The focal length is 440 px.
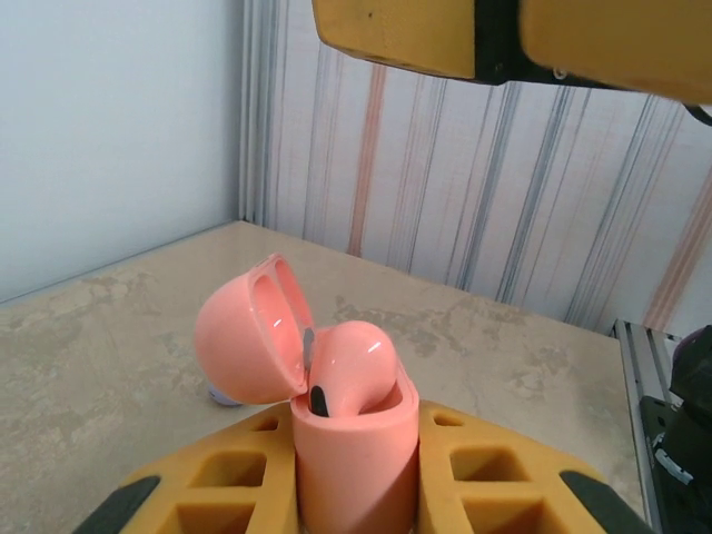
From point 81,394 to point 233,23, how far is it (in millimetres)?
732

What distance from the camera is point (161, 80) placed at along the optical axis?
0.739 meters

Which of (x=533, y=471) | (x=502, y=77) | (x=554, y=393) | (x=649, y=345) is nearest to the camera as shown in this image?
(x=533, y=471)

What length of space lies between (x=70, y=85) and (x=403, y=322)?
57.9cm

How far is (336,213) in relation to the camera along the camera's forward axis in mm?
877

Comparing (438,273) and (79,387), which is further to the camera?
(438,273)

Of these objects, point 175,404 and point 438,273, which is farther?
point 438,273

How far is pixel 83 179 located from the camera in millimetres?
674

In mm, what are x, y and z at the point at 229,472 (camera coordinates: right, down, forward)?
(-20, 34, 71)

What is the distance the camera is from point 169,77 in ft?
2.468

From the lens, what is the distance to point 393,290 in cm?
70.0

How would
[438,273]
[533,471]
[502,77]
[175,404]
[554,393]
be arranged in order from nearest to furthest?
1. [533,471]
2. [502,77]
3. [175,404]
4. [554,393]
5. [438,273]

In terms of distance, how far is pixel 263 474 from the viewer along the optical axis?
0.234ft

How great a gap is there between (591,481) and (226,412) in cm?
41.0

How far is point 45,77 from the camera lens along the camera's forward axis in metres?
0.581

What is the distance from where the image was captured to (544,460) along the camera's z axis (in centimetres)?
6.5

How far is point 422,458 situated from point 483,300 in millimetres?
670

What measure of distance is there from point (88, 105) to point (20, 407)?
45.4 centimetres

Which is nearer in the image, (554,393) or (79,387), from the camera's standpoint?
(79,387)

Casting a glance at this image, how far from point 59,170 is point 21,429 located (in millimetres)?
412

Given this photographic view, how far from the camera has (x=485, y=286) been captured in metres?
0.786

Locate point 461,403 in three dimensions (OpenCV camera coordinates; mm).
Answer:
(119, 149, 476)

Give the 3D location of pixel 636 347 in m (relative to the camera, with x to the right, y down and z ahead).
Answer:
(0.418, 0.119, 0.633)
